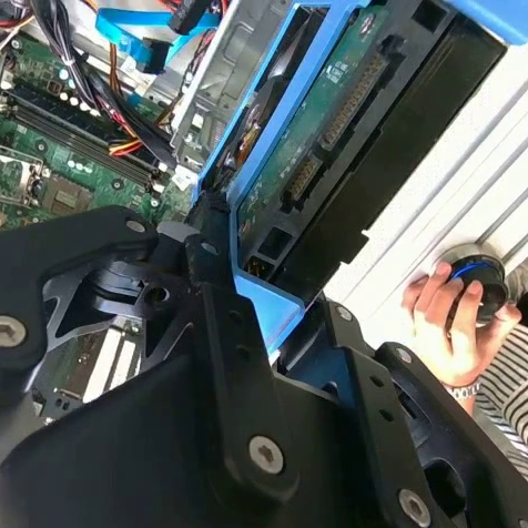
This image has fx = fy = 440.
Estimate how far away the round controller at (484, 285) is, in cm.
42.8
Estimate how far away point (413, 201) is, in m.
0.44
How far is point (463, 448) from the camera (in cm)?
9.1
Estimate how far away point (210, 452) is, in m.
0.06
